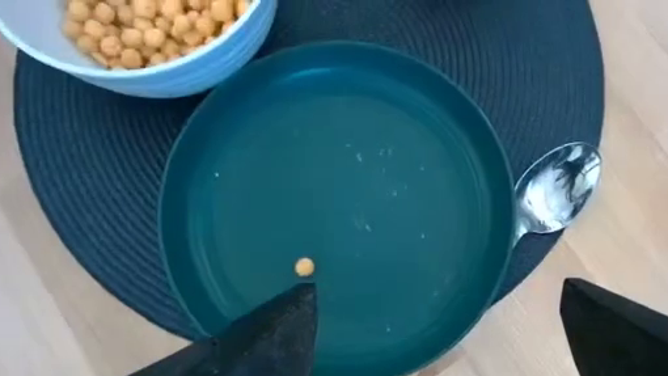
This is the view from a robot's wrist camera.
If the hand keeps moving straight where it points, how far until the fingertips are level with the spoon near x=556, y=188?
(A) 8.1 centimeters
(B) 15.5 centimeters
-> B
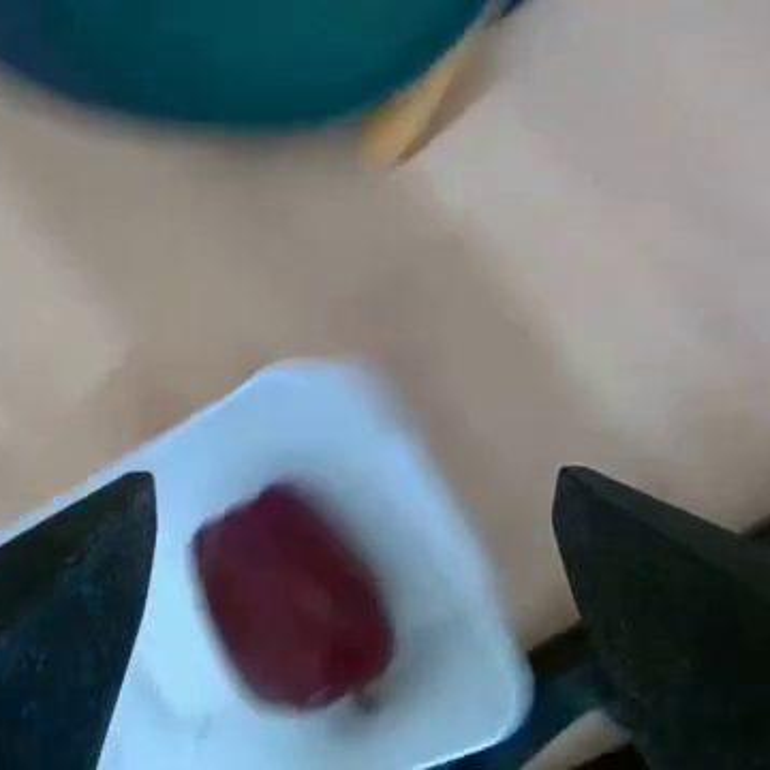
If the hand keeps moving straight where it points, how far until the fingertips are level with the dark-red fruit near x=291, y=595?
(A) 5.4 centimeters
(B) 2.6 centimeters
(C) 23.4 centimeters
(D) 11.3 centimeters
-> D
